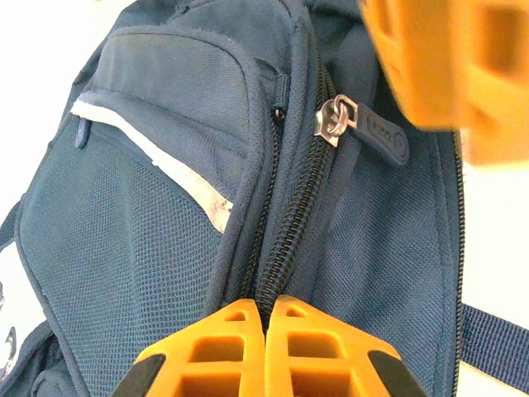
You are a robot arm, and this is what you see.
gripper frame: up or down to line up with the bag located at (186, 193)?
up

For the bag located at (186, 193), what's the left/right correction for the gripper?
left by 2.7cm

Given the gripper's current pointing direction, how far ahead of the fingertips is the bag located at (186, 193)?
3.3cm

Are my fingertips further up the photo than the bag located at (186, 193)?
no

